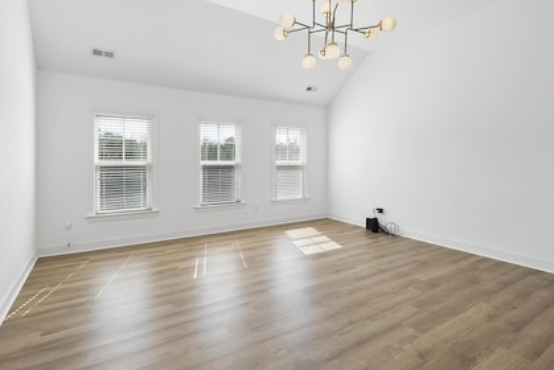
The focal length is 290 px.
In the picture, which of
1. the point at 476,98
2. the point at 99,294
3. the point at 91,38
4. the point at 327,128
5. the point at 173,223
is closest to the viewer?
the point at 99,294

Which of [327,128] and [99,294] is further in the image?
[327,128]

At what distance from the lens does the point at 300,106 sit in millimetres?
5947

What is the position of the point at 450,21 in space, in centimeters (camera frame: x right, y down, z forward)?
(248, -239, 410)

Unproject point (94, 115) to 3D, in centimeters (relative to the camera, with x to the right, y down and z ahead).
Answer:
(-264, -102, 393)

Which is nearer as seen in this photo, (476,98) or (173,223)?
(476,98)

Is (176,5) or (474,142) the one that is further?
(474,142)

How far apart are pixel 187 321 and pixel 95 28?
3.41 metres

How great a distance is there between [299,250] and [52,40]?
416cm

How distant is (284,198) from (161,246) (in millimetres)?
2550

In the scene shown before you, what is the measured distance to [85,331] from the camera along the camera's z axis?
2.20 metres

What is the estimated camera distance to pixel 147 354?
77.5 inches

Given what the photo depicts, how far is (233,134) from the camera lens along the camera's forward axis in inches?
205

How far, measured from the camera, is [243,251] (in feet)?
13.5

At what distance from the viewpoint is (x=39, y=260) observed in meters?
3.59

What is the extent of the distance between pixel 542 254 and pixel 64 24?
6.19 m

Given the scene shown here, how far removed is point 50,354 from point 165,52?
3472 millimetres

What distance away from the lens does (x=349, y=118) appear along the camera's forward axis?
583 centimetres

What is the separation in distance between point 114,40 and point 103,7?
0.45 metres

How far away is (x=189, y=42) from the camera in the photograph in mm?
3715

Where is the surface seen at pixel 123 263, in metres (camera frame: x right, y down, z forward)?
(-1.92, 0.95, 3.57)

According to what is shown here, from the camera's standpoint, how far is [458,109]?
165 inches

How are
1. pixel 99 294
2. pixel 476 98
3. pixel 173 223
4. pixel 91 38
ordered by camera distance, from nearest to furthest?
pixel 99 294 < pixel 91 38 < pixel 476 98 < pixel 173 223
